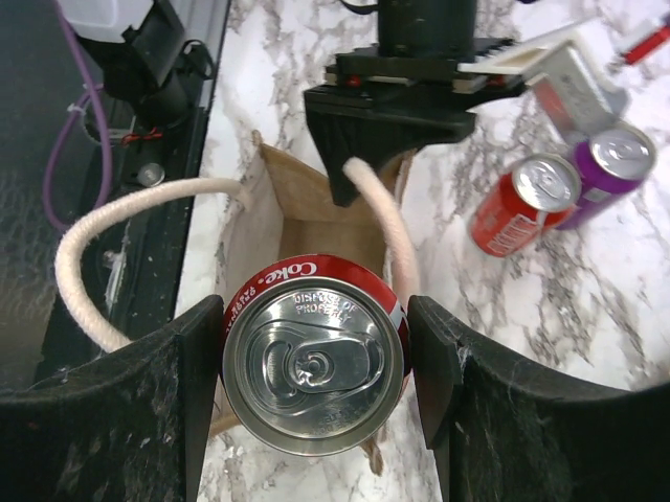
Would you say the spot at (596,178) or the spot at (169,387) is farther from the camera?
spot at (596,178)

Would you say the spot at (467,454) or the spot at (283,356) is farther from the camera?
spot at (283,356)

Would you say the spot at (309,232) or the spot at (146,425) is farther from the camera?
spot at (309,232)

